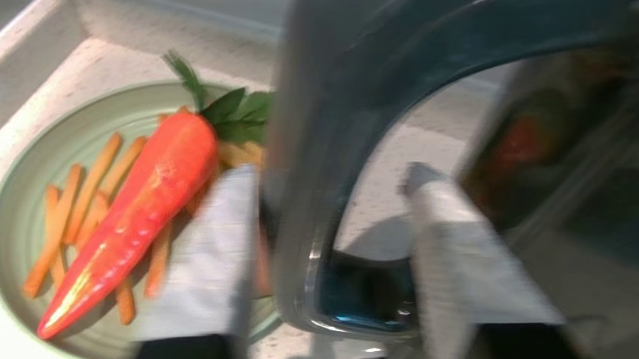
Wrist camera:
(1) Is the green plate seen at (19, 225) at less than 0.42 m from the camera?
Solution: Yes
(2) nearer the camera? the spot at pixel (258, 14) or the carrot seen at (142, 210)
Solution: carrot seen at (142, 210)
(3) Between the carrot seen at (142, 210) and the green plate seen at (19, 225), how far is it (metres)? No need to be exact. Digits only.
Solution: 0.09
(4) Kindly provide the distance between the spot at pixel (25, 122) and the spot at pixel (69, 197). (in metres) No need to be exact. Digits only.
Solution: 0.10
